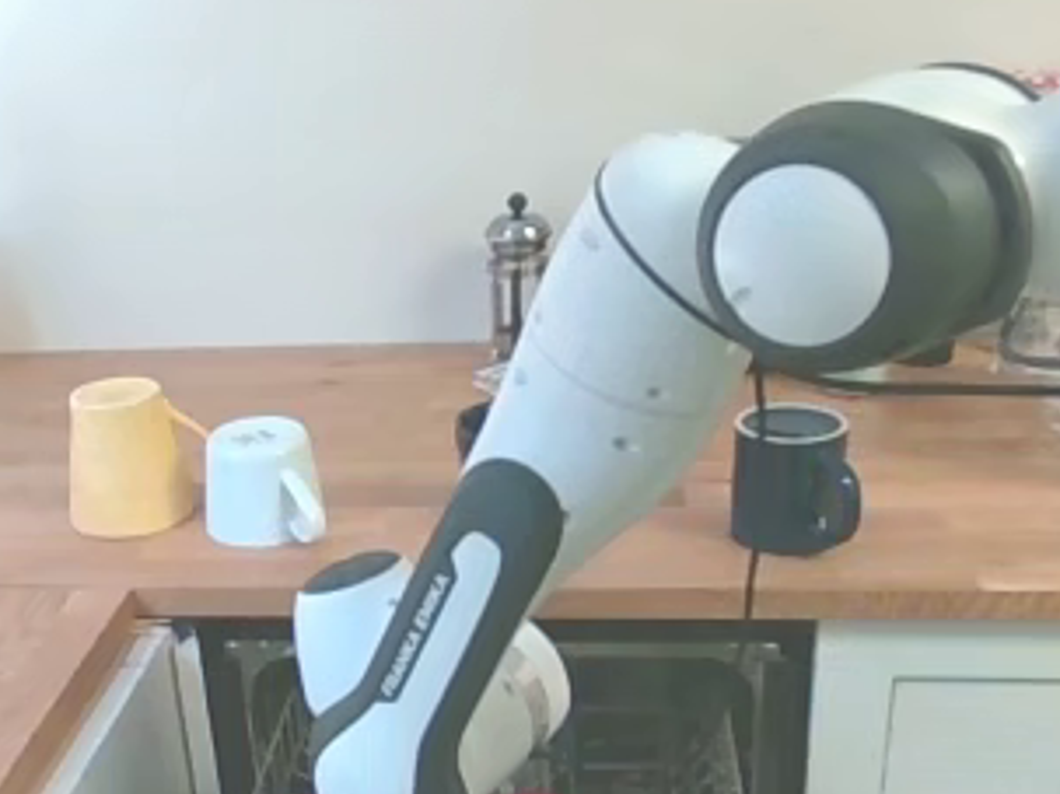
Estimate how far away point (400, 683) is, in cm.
73.8
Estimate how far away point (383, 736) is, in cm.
75.0
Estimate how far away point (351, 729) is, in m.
0.763
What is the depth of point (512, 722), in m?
0.800
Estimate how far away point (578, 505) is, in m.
0.683
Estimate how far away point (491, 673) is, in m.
0.715
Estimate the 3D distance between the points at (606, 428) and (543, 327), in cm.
6.3
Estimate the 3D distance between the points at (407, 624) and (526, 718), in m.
0.125
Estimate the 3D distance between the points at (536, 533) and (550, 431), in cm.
5.1
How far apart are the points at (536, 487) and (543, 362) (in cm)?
6.3
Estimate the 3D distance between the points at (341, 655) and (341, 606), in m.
0.032
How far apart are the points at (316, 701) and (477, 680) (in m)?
0.190
